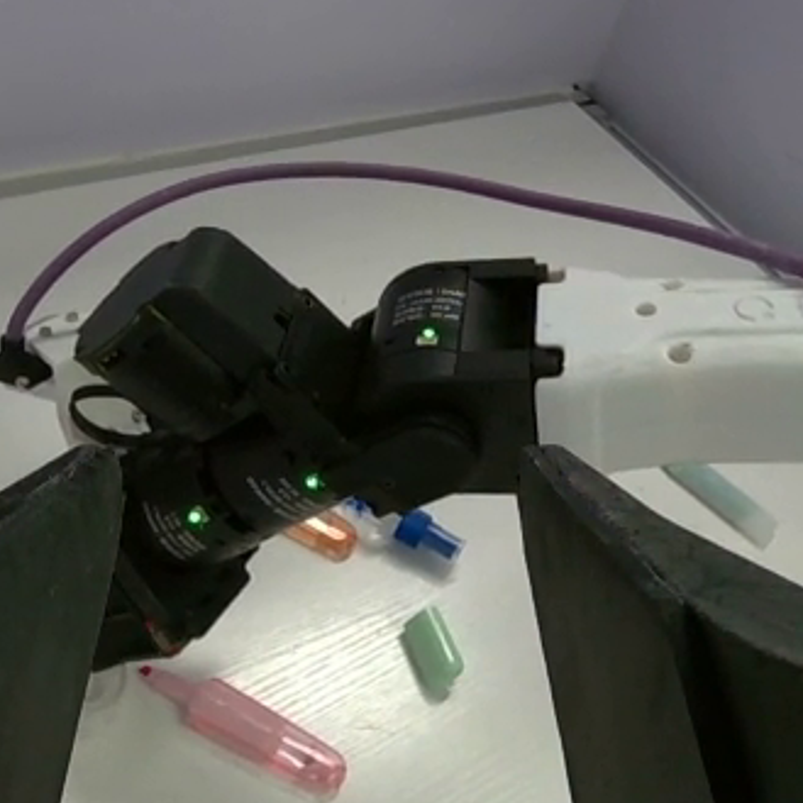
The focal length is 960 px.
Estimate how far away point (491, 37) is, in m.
0.94
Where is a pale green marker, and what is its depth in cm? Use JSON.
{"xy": [435, 660], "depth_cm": 52.2}
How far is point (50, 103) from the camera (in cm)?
73.4
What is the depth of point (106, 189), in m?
0.75
